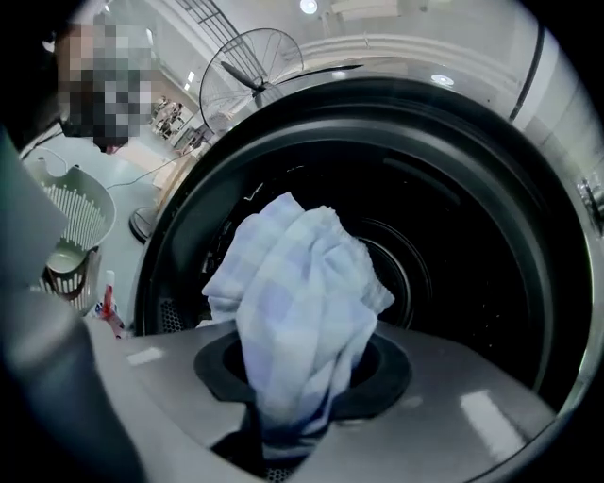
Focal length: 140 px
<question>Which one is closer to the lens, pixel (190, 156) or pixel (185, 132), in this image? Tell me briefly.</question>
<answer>Looks like pixel (190, 156).</answer>
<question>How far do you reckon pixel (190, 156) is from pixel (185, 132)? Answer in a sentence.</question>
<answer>My estimate is 377 cm.</answer>
